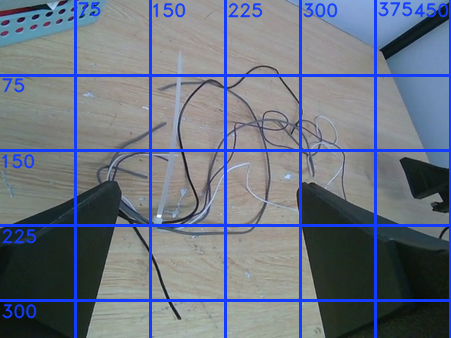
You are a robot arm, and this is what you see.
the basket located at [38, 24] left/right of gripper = Left.
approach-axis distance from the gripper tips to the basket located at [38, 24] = 217 millimeters.
